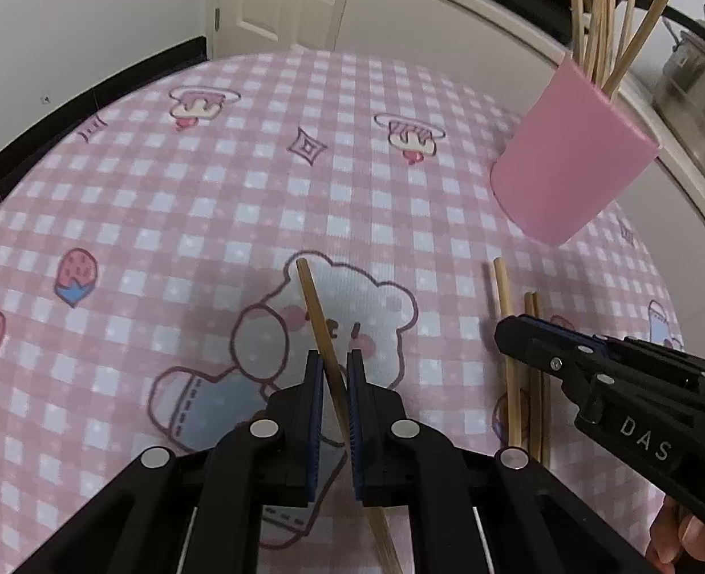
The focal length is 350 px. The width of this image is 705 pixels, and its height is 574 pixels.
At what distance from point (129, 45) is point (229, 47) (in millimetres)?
449

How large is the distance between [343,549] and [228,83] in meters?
0.291

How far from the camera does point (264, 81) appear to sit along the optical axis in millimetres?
227

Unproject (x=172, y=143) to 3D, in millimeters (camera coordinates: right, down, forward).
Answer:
(-109, -87, 182)

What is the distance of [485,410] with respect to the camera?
6.13 inches

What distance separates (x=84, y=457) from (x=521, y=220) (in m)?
0.275

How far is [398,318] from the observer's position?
0.166 metres

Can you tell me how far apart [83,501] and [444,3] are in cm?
56.1

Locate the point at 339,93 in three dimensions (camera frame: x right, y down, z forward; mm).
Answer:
(-9, -144, 238)

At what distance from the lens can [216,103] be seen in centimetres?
20.6

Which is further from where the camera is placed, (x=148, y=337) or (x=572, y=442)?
(x=572, y=442)

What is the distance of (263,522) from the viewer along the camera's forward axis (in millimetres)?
113

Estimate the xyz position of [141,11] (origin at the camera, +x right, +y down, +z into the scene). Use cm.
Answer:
(-80.5, -105.9, 86.3)

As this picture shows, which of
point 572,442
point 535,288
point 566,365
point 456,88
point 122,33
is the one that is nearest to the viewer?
point 566,365

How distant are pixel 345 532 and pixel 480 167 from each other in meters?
0.240

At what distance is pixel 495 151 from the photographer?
252mm

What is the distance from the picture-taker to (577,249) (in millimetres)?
227

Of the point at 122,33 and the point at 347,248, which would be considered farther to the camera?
the point at 122,33

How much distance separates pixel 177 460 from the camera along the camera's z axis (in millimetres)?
65

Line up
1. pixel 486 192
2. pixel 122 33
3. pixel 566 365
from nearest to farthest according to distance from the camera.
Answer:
pixel 566 365
pixel 486 192
pixel 122 33

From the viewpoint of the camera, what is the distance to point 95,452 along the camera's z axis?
0.105 metres

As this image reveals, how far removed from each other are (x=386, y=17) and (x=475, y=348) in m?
0.466
